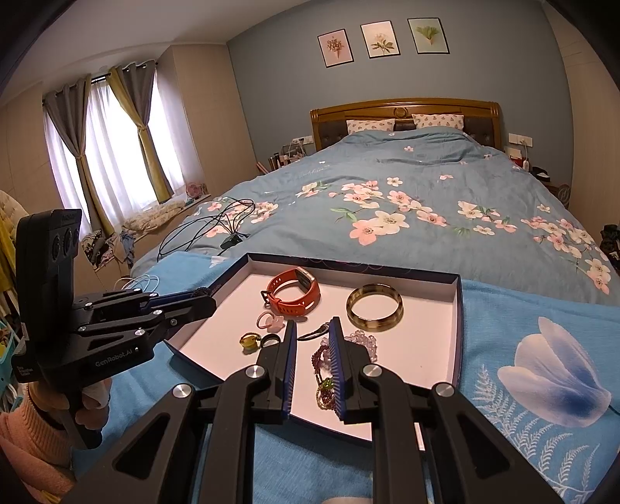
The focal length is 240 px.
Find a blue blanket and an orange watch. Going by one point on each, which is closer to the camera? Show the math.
Blue blanket: at (511, 329), depth ≈ 17.5 cm
Orange watch: at (300, 307), depth ≈ 26.2 cm
Compare the depths: 17.5 < 26.2
Closer to the camera: blue blanket
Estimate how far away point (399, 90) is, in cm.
157.0
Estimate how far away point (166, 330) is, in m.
0.141
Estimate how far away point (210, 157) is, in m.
2.236
